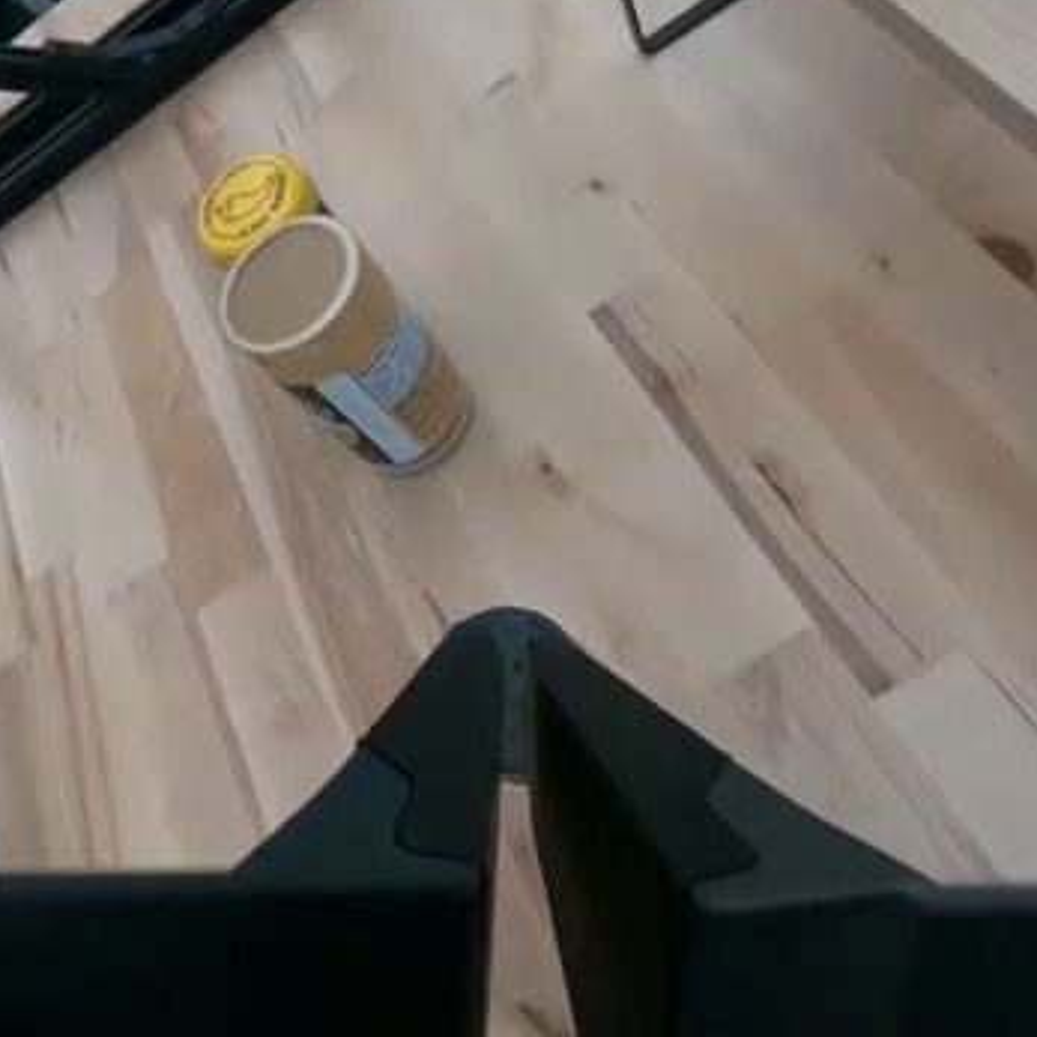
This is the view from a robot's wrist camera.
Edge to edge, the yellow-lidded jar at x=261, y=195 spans 47 mm.
